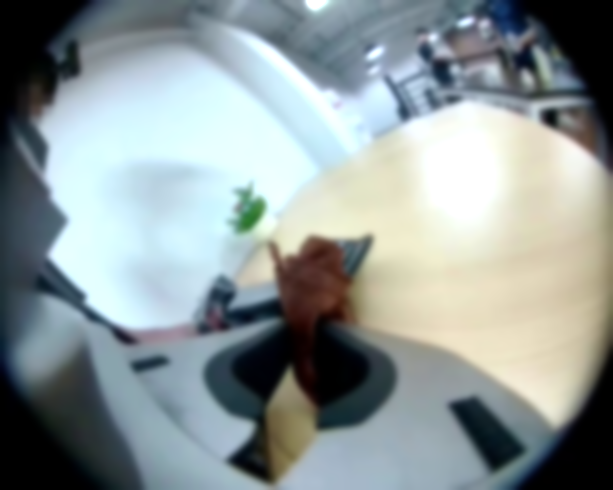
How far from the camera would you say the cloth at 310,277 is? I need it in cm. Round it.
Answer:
10 cm
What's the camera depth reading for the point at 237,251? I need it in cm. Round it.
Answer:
58 cm
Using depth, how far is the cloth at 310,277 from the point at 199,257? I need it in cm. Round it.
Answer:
56 cm
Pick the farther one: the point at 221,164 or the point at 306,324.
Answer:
the point at 221,164
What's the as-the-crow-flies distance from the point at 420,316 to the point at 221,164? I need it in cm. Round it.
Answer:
84 cm
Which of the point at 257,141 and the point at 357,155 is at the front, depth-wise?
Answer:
the point at 357,155
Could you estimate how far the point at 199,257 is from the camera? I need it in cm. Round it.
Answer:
48 cm
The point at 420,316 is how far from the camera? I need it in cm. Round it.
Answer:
11 cm
